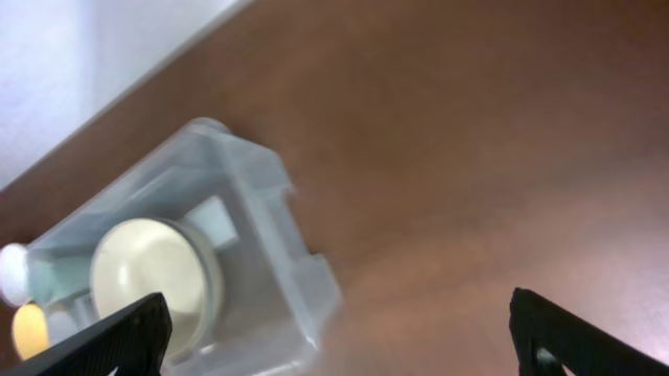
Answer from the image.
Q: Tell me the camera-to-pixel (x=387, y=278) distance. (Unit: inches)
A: 17.0
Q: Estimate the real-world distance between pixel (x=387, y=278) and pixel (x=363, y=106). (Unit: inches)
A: 8.7
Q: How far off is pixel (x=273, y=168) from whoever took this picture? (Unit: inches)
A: 18.8
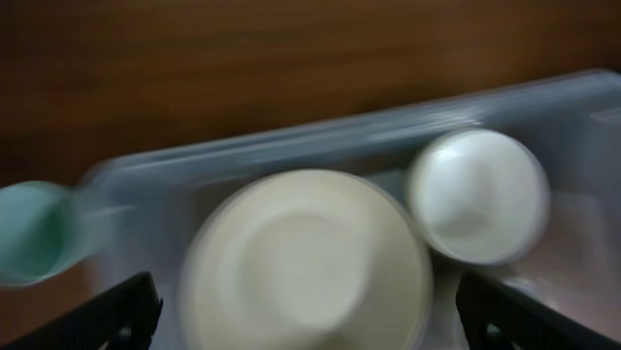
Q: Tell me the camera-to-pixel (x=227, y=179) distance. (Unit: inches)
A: 12.9
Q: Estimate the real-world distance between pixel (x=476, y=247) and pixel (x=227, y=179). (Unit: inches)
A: 10.0
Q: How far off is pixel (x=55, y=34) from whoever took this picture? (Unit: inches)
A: 12.8
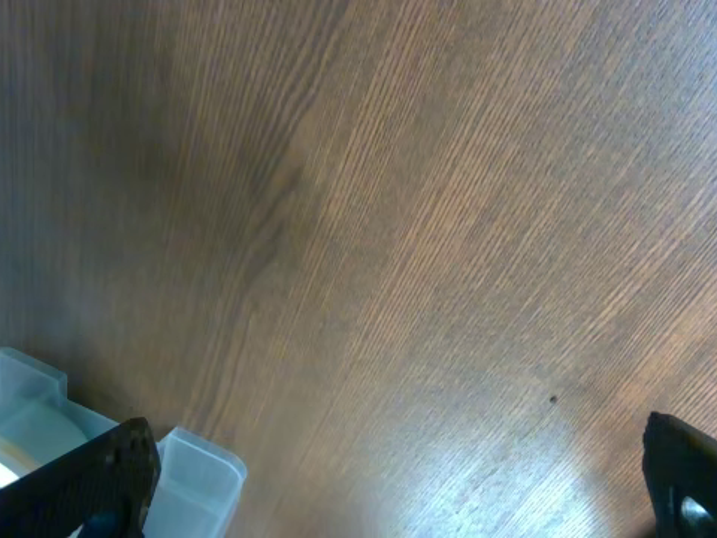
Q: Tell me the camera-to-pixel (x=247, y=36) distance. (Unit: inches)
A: 10.0
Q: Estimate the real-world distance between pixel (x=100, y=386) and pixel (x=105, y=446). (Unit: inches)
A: 14.9
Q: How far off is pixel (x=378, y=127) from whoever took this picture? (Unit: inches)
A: 10.0
